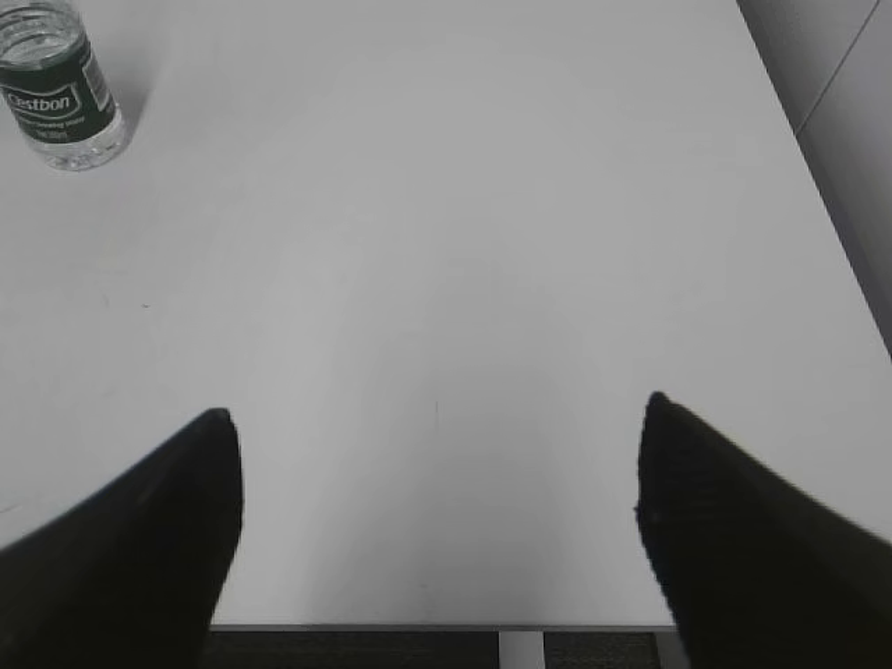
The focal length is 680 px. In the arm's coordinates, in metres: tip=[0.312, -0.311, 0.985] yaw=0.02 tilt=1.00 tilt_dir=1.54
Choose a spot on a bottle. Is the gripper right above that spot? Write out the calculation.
Bottle: at (53, 89)
Going straight down, the gripper lands at: (398, 632)
Error right in the image ≈ -0.200 m
Error up in the image ≈ 0.274 m
Image right, in the arm's axes = (cos(yaw), sin(yaw)) = (cos(0.02), sin(0.02)) = (1.000, 0.020)
Image up, in the arm's axes = (-sin(yaw), cos(yaw)) = (-0.020, 1.000)
Move = error right × image right + error up × image up = -0.200 × (1.000, 0.020) + 0.274 × (-0.020, 1.000) = (-0.205, 0.270) m
Target = tip + move = (0.312, -0.311) + (-0.205, 0.270) = (0.107, -0.041) m
Distance to move = √((-0.205)² + 0.270²) = 0.339 m
Lined up (within 0.02 m)? 0.339 ≥ 0.02, so no
